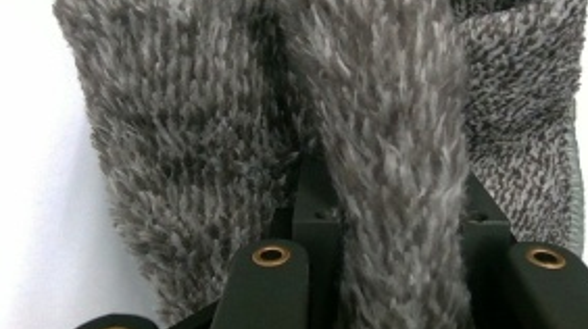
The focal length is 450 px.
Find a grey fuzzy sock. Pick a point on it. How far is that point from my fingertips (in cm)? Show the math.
Where the fingertips would meet: at (378, 184), depth ≈ 11.4 cm
Grey fuzzy sock: at (169, 32), depth ≈ 8.8 cm
Ahead = object depth − fingertip depth = 8.8 − 11.4 = -2.6 cm
Right of the fingertips ≈ -4.3 cm
Down from the fingertips ≈ -3.1 cm
Straight-line distance = √(ahead² + right² + down²) = √((-2.6)² + (-4.3)² + (-3.1)²) = 5.9 cm
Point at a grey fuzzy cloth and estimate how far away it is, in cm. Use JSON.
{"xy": [374, 48], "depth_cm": 7.5}
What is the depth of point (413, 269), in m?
0.071
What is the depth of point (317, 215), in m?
0.080
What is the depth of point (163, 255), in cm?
9.6
